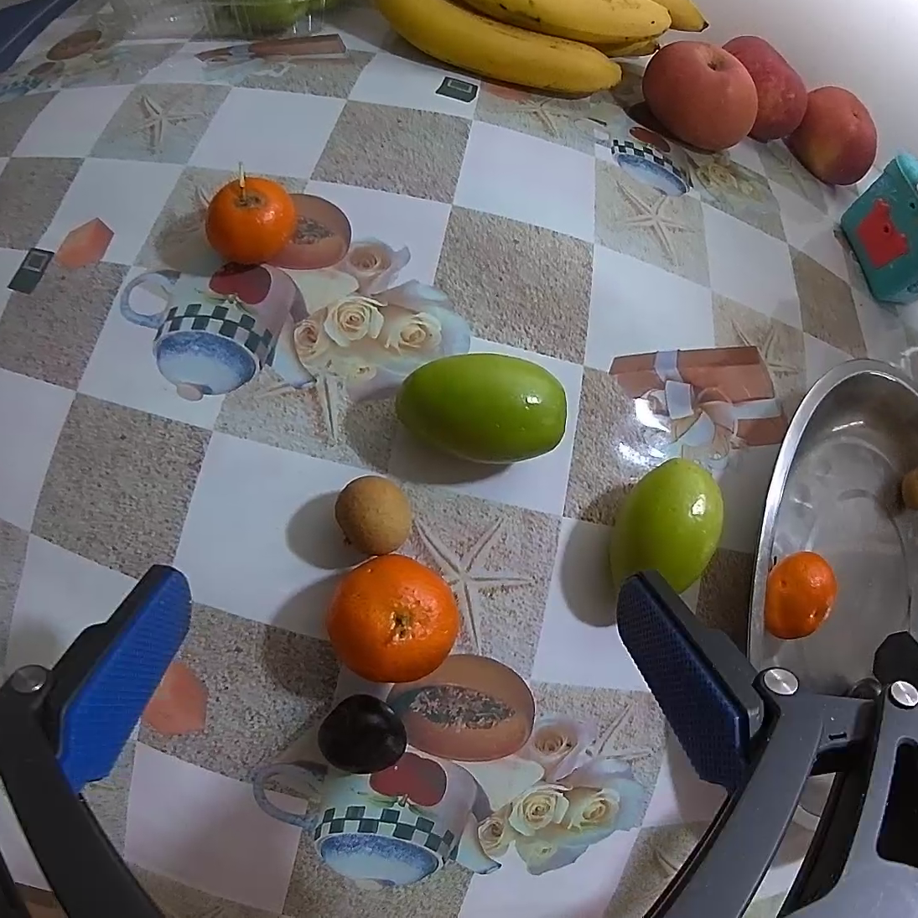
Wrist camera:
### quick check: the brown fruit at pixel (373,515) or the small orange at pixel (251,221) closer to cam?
the brown fruit

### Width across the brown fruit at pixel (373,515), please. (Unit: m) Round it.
0.02 m

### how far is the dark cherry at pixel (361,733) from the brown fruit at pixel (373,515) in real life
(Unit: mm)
70 mm

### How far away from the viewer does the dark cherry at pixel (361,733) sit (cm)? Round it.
14 cm

